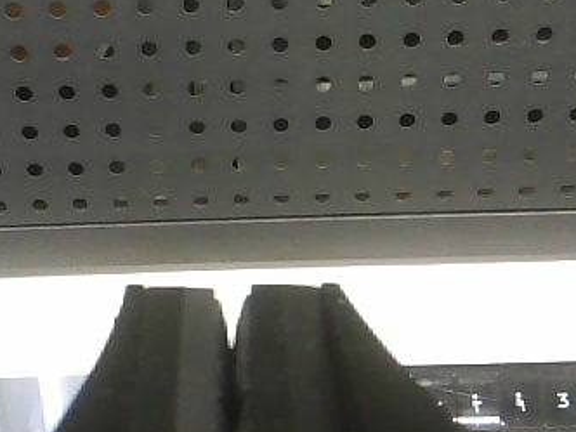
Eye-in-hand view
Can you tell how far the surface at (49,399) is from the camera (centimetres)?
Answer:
approximately 119.2 cm
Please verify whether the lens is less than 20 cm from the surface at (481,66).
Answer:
no
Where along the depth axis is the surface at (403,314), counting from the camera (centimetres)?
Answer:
approximately 34.3 cm
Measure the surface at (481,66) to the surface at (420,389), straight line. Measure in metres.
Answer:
approximately 0.245 m
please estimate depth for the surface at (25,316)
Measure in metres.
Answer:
approximately 0.340 m
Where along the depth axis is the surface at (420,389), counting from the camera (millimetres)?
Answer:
approximately 92 mm
